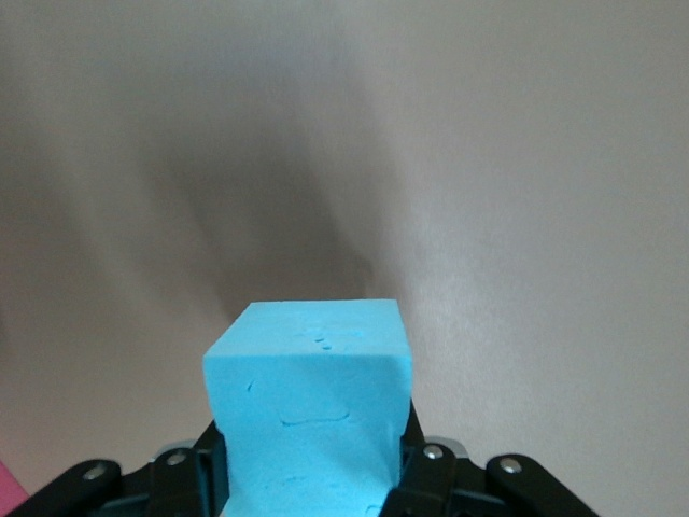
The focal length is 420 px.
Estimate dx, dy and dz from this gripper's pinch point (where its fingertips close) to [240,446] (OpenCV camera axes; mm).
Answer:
(-22, -3, -37)

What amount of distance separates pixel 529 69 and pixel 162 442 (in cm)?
28.2

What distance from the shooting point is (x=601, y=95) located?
20.8cm

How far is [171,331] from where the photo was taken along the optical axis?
0.228 meters

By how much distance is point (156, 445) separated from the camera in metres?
0.236

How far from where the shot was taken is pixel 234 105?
214 millimetres

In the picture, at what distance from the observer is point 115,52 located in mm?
213

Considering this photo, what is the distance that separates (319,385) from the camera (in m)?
0.122

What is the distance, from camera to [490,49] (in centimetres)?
20.7

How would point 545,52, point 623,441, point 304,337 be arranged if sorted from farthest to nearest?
point 623,441
point 545,52
point 304,337

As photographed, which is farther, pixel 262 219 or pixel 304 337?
pixel 262 219

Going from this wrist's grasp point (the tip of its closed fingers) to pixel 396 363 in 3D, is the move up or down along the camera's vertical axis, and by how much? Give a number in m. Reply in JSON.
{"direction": "up", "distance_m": 0.030}

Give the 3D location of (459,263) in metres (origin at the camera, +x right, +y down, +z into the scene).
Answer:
(0.059, 0.002, 0.219)

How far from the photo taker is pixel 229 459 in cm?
13.1

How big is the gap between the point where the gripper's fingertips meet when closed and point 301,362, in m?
0.052

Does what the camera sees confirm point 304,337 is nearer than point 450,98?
Yes

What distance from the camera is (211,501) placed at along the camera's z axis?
117mm

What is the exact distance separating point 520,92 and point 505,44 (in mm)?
25

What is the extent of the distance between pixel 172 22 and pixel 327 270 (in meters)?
0.150

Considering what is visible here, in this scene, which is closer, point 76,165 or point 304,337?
point 304,337

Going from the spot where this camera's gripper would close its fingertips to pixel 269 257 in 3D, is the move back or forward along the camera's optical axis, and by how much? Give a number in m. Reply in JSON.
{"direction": "forward", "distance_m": 0.058}

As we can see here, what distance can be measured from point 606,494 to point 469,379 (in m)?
0.103

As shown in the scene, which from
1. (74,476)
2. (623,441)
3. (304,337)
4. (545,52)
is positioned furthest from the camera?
(623,441)

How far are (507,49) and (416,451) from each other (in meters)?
0.194

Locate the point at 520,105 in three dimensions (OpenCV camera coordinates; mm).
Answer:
(88, -79, 210)

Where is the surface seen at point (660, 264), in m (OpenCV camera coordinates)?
(0.164, 0.002, 0.216)

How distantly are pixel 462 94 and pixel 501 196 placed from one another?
0.183ft
